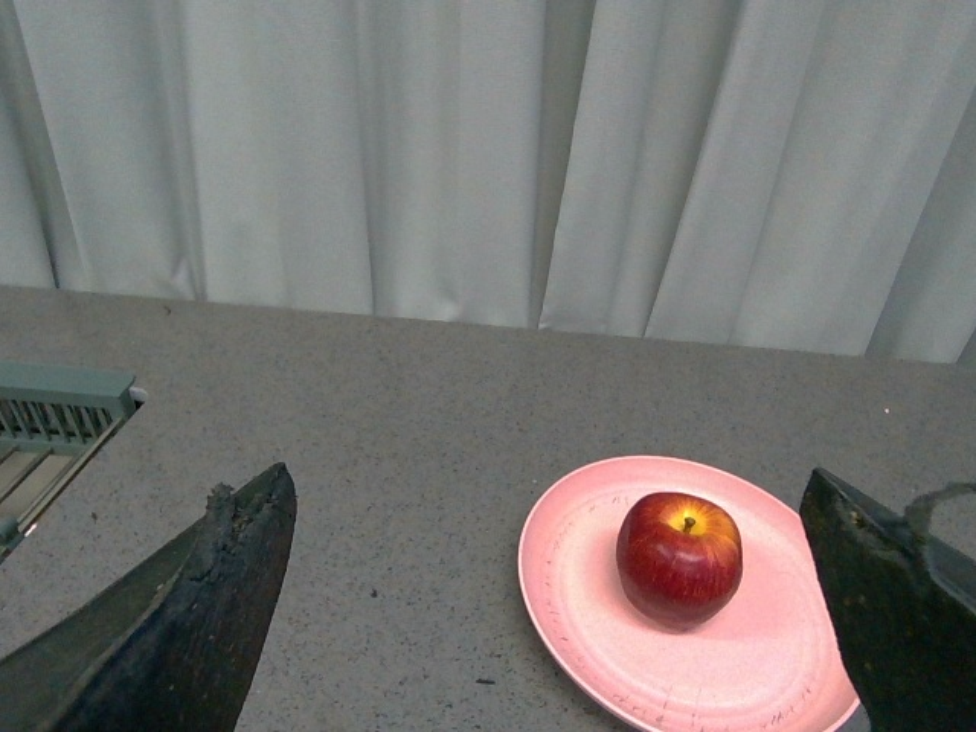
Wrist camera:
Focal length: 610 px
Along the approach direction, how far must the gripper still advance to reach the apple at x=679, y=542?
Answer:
about 185 millimetres
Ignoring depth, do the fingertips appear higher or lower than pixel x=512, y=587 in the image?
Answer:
higher
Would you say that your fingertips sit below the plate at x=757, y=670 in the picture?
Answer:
no
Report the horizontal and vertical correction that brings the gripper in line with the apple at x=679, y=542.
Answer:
105 millimetres right, 201 millimetres down
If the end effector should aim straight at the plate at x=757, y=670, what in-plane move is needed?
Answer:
156 millimetres right, 275 millimetres down
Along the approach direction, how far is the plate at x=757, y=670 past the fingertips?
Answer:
about 151 millimetres
